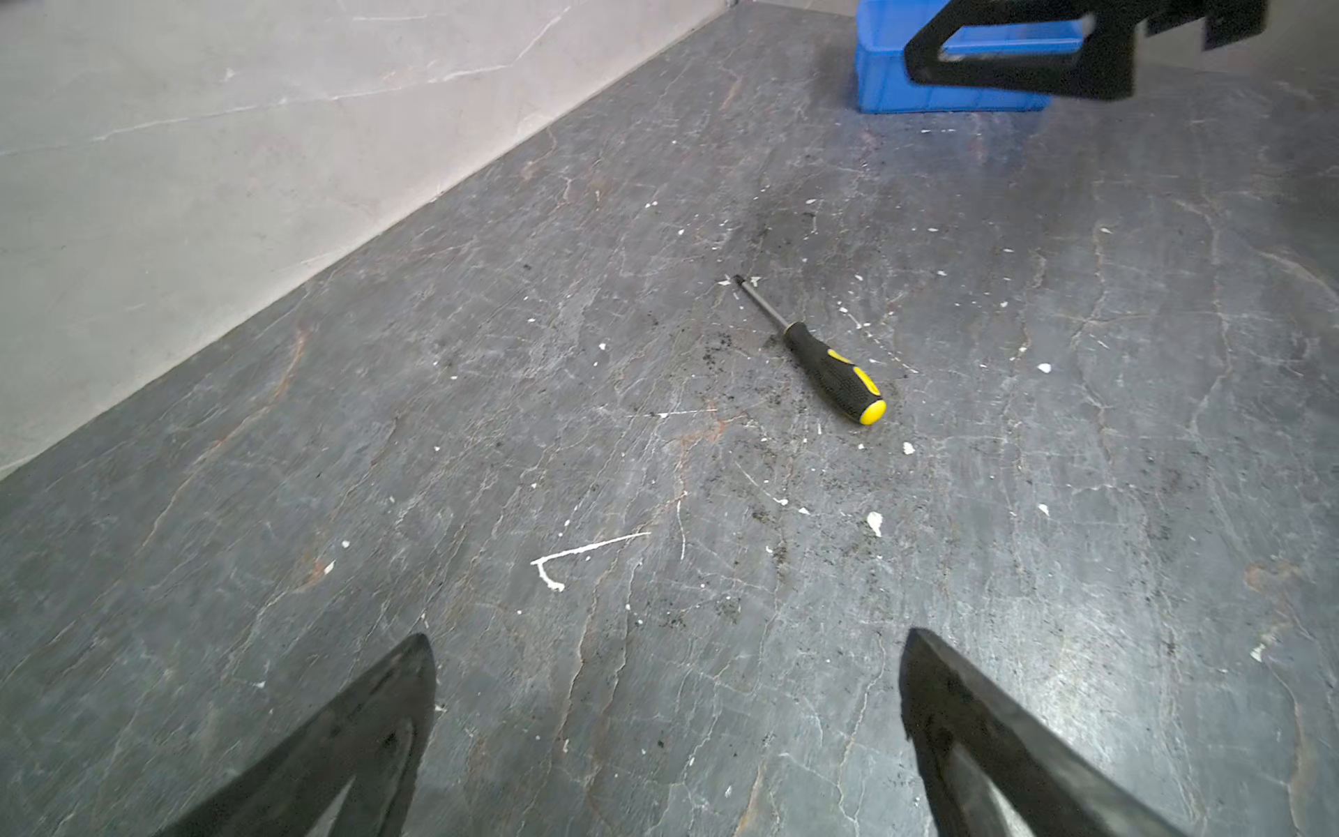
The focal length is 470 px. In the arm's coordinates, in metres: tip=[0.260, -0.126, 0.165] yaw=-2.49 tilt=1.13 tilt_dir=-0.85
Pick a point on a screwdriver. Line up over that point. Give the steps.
Screwdriver: at (839, 379)
Spot straight below the gripper: (715, 738)
Gap right in the picture ~ 0.093 m
Gap up in the picture ~ 0.176 m
Picture right, in the arm's axes = (cos(yaw), sin(yaw)) = (cos(-2.49), sin(-2.49)) = (-0.795, -0.606)
Picture up, in the arm's axes = (-sin(yaw), cos(yaw)) = (0.606, -0.795)
Move = gap right * picture right + gap up * picture up = 0.093 * (-0.795, -0.606) + 0.176 * (0.606, -0.795) = (0.033, -0.196) m
Target = tip + move = (0.260, -0.126) + (0.033, -0.196) = (0.293, -0.322) m
Length of the move = sqrt(0.033**2 + (-0.196)**2) = 0.199 m
Lined up already (within 0.02 m)? 0.199 >= 0.02, so no
